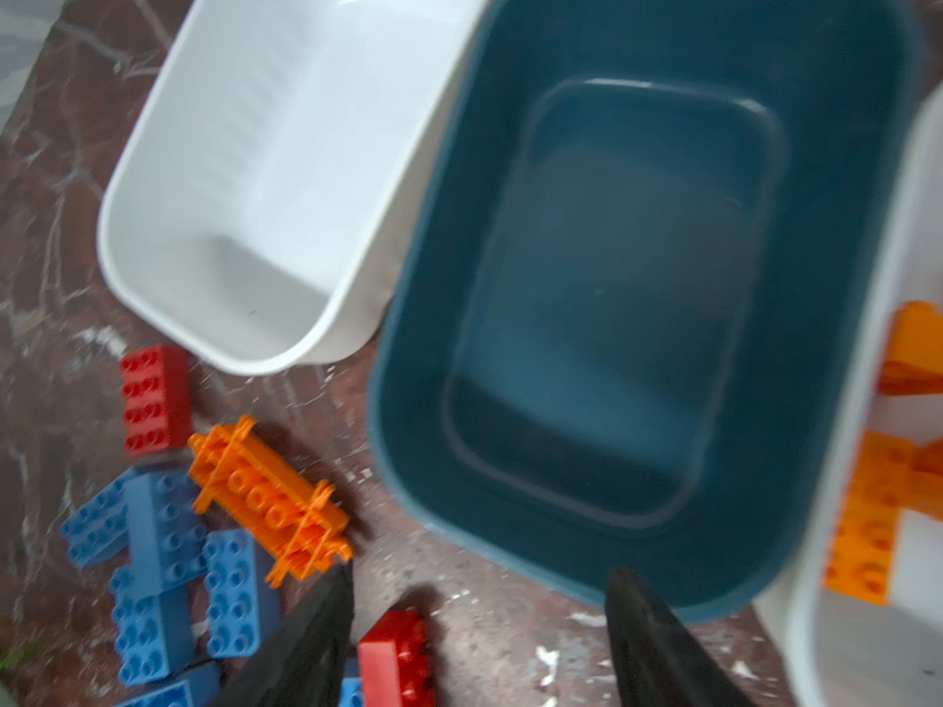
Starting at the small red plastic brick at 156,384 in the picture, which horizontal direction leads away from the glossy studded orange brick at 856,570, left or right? left
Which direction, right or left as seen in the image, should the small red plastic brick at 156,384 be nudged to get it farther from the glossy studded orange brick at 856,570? left
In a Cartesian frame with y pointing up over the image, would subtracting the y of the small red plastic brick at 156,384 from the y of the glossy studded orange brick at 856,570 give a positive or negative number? negative
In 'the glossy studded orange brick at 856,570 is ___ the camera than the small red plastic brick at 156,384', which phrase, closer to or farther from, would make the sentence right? closer to
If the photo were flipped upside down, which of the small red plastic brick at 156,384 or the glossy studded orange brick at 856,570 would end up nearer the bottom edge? the small red plastic brick
